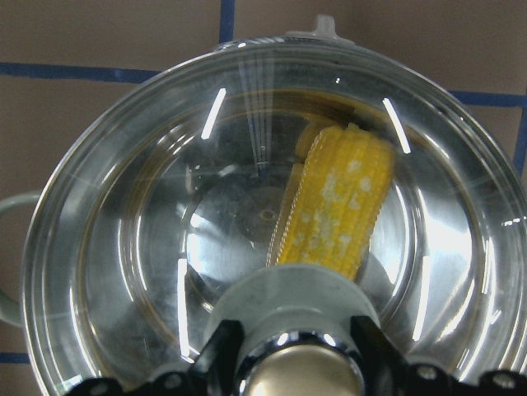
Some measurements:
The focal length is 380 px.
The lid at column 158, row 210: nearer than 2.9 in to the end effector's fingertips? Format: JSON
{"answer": false}
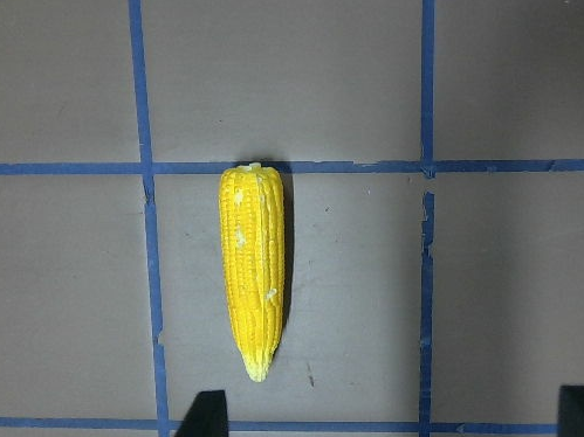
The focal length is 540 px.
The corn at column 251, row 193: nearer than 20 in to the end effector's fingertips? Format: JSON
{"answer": true}
